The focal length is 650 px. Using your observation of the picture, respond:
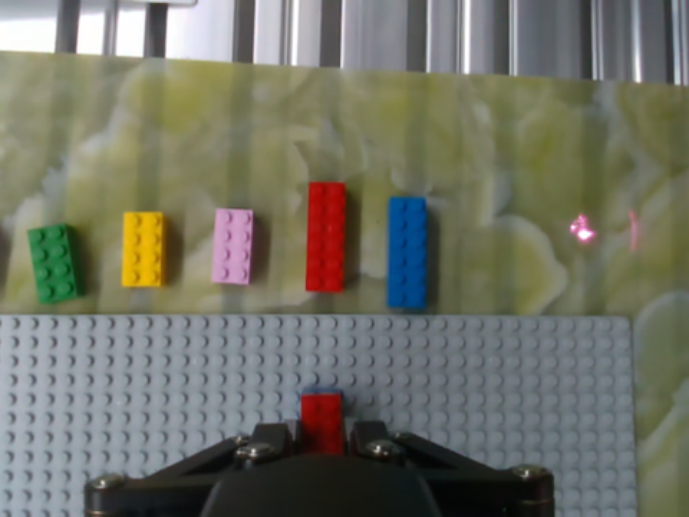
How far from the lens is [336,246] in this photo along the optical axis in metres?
0.27

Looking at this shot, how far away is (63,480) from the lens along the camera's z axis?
0.865 feet

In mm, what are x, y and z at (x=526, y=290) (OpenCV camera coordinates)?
(78, 14, 282)

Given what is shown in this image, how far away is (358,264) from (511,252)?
0.07 metres

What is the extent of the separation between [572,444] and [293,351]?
4.84 inches

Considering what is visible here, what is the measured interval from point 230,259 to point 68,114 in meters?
0.10

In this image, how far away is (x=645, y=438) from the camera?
0.28 metres

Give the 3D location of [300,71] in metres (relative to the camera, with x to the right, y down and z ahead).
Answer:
(-0.019, -0.083, 0.287)

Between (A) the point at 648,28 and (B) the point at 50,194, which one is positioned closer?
(B) the point at 50,194

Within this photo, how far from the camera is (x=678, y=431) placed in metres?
0.28

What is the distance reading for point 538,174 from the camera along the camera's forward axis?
28.7 cm

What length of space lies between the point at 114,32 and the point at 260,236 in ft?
0.37

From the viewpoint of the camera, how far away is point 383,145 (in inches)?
11.24

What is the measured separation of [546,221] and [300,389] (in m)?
0.13

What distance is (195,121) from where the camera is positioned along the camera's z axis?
0.28 metres

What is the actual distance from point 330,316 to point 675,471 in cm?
15.9

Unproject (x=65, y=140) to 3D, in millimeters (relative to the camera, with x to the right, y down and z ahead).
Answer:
(-121, -51, 279)

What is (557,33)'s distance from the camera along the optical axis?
0.30m

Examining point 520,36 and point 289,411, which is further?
point 520,36

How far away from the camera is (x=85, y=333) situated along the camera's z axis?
270 millimetres

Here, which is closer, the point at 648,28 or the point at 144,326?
the point at 144,326
